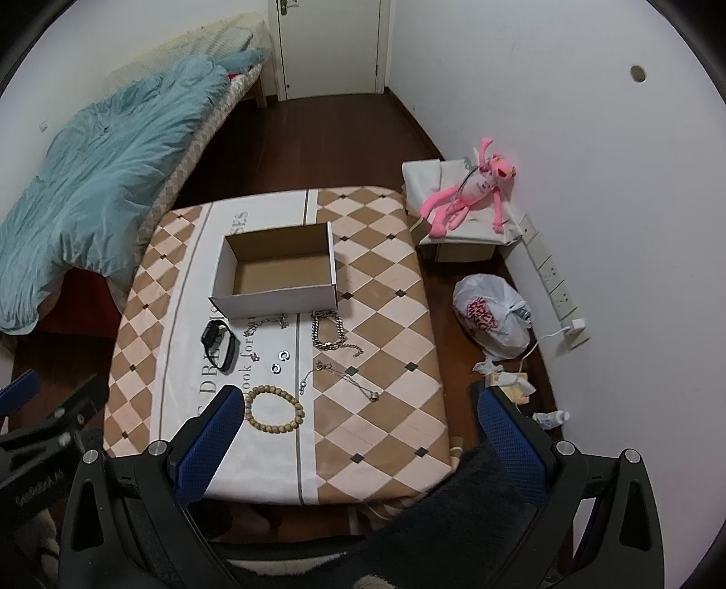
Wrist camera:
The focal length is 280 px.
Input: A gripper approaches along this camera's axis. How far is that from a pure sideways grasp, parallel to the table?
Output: 59 degrees
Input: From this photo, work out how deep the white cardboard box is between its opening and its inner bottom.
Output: 6.8 centimeters
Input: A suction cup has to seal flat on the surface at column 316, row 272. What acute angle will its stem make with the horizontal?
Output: 88 degrees
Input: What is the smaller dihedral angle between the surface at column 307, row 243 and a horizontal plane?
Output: 88 degrees
